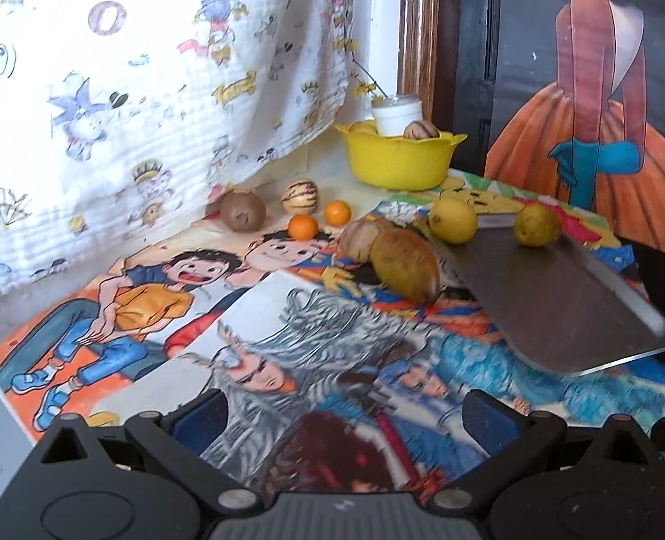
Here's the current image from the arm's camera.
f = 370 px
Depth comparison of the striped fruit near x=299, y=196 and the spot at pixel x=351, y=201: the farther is the spot at pixel x=351, y=201.
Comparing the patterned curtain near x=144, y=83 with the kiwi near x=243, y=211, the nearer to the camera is the patterned curtain.
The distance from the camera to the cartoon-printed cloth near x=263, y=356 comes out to 9.4 inches.
